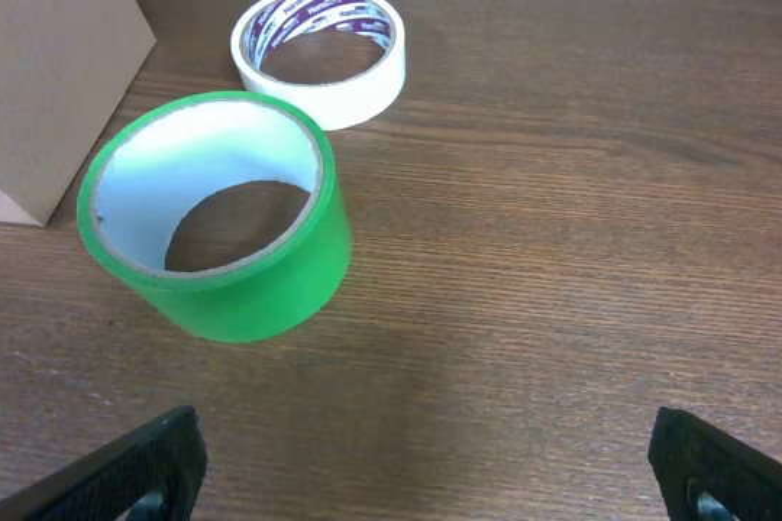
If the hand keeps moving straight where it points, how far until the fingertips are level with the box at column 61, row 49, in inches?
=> Around 6.1 inches.
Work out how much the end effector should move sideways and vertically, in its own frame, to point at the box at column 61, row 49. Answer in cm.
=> 16.6 centimetres left; 7.0 centimetres up.
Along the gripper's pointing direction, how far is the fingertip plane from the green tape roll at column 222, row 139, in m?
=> Around 0.132 metres.
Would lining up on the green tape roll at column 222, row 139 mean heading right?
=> No.
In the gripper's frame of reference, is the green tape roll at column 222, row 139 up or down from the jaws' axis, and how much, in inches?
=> 1.3 inches up.
